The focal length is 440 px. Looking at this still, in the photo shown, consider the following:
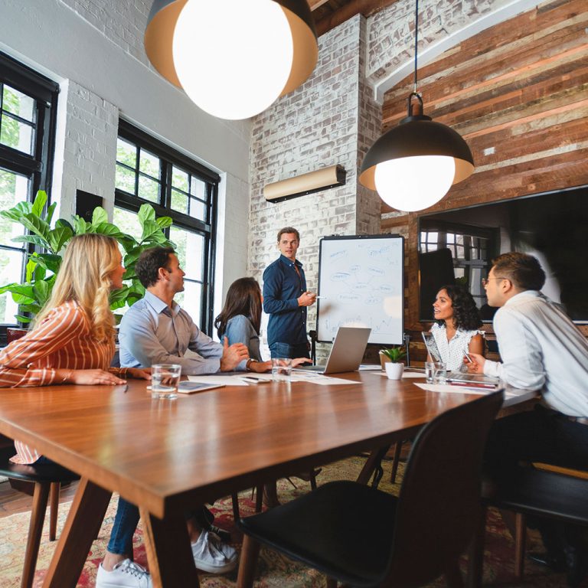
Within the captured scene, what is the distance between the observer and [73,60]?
3.49 metres

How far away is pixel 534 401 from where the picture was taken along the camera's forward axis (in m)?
2.35

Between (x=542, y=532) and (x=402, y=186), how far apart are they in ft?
5.34

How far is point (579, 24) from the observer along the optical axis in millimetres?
3551

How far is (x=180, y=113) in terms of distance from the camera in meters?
4.54

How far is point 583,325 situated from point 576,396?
6.83ft

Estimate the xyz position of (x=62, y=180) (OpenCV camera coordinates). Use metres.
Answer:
(-1.79, -0.88, 3.39)

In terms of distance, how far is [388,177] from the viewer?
7.28 ft

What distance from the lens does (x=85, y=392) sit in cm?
129

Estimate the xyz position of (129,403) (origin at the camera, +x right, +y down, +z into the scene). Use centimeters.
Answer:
(-42, 28, 113)

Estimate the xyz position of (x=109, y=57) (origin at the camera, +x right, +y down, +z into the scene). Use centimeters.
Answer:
(-159, -205, 379)

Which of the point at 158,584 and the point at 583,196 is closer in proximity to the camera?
the point at 158,584

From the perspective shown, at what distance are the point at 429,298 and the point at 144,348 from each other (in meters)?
2.91

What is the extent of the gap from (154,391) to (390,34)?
178 inches

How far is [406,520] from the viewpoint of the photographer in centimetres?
74

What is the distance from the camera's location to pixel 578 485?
1.35 m

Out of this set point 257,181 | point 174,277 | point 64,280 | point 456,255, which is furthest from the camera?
point 257,181

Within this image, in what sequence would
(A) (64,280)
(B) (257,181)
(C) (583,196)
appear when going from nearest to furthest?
(A) (64,280) → (C) (583,196) → (B) (257,181)

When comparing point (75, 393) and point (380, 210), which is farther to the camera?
point (380, 210)

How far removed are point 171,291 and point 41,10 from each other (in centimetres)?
265

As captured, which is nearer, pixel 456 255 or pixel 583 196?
pixel 583 196

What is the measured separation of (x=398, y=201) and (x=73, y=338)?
64.3 inches

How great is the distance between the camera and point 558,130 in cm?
362
